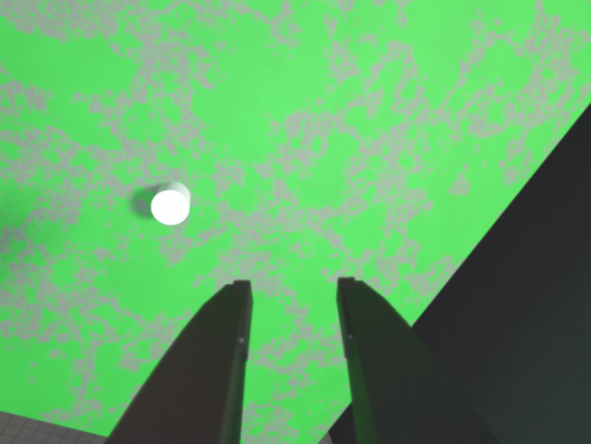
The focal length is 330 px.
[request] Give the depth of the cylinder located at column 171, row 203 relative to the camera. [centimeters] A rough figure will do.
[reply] 29 cm
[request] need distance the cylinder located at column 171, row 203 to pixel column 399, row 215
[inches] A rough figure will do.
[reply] 10 in
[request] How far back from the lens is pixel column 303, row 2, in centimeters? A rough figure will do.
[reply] 30 cm
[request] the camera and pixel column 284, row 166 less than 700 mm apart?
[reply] Yes
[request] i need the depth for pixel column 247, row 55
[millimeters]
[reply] 305 mm
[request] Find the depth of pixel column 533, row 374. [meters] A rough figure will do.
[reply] 0.46 m
